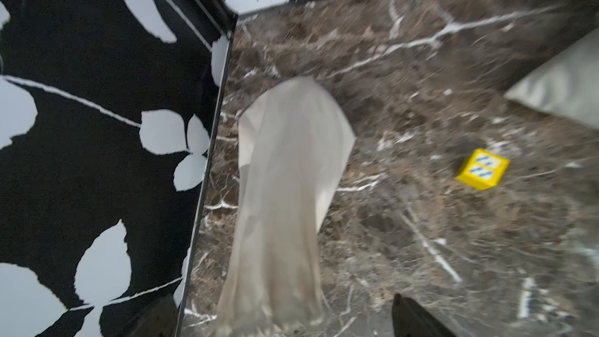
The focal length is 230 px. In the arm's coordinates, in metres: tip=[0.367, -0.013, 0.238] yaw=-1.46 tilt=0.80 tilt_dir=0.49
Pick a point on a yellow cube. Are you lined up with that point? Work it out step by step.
Yellow cube: pixel (481, 170)
Spot straight below the gripper: (342, 265)
Offset right in the picture ~ 0.152 m
Offset up in the picture ~ 0.094 m
Picture right, in the arm's axes = (cos(yaw), sin(yaw)) = (cos(-1.46), sin(-1.46)) = (0.111, -0.994)
Picture up, in the arm's axes = (-sin(yaw), cos(yaw)) = (0.994, 0.111)
Move = offset right * picture right + offset up * picture up = 0.152 * (0.111, -0.994) + 0.094 * (0.994, 0.111) = (0.110, -0.141) m
Target = tip + move = (0.367, -0.013) + (0.110, -0.141) = (0.477, -0.154) m
Length of the move = sqrt(0.110**2 + (-0.141)**2) = 0.179 m
Lined up (within 0.02 m)? 0.179 >= 0.02, so no
